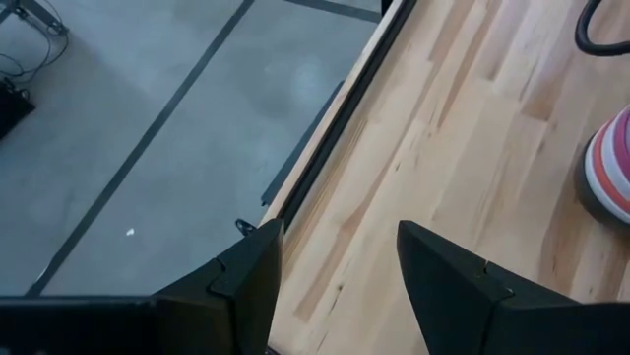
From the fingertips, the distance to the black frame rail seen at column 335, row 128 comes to 17.3 in.
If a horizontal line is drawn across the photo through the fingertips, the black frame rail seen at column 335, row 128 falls above it.
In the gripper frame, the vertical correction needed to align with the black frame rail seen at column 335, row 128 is 1.8 in down.
